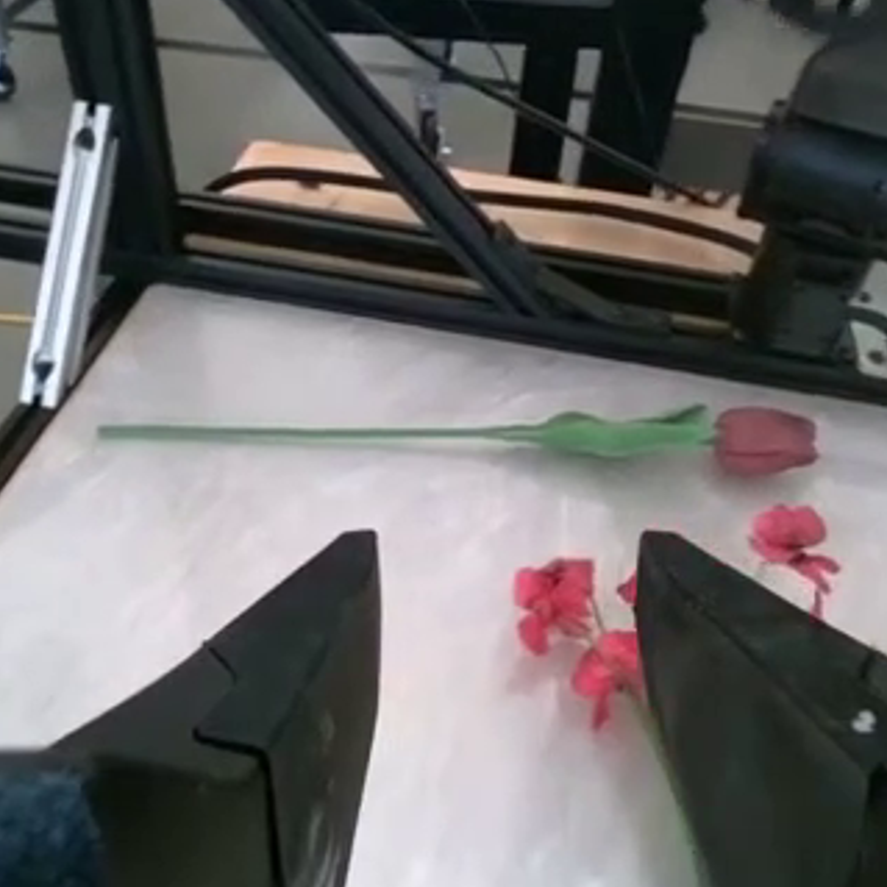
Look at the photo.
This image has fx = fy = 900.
**To grasp the maroon tulip, what opening width is needed in millimeters?**
About 33 millimeters

**Work out how far the red-pink spray is from the camera's viewpoint. Give it in millimeters.**
About 349 millimeters

**Along the viewing direction, how far away is the maroon tulip in millimeters?**
About 419 millimeters

